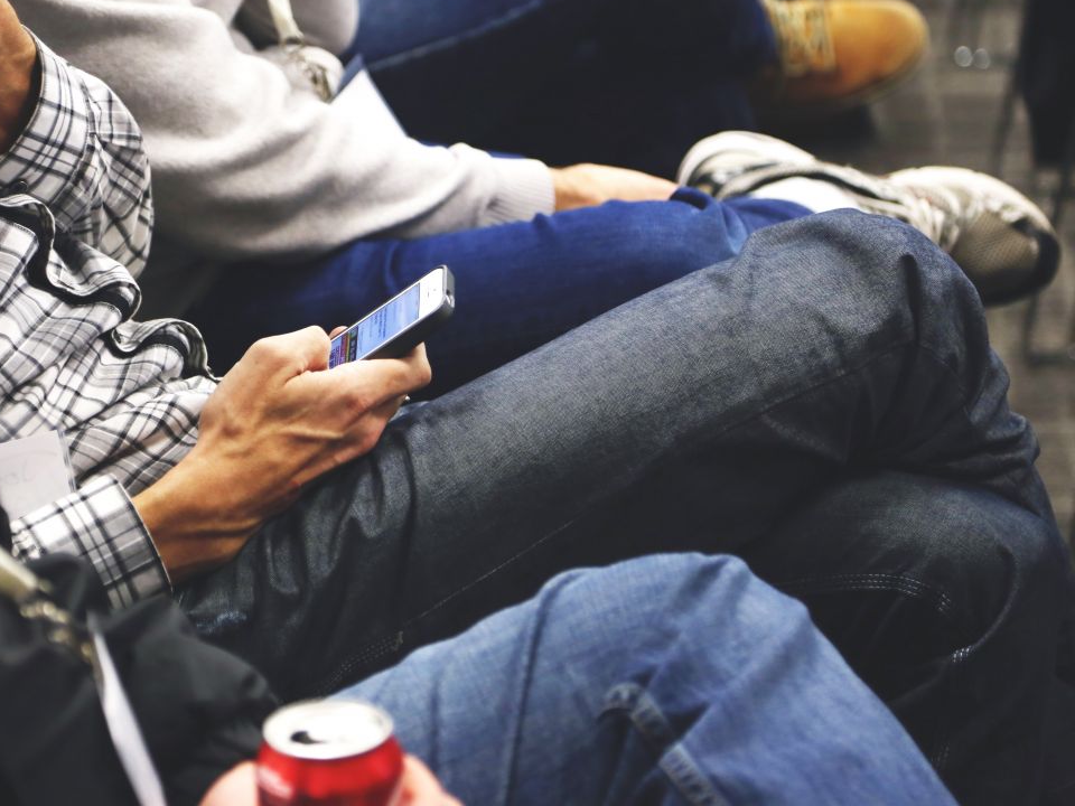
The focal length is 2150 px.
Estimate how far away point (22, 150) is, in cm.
126.7
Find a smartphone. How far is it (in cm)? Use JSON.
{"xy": [398, 321], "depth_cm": 128.9}
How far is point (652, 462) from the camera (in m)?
1.227
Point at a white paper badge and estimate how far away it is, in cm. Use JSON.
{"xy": [29, 471], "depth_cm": 125.0}
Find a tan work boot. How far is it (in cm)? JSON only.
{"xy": [838, 50], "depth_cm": 222.2}
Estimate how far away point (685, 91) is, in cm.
187.0
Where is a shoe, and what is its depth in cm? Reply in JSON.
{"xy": [901, 195], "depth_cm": 162.3}
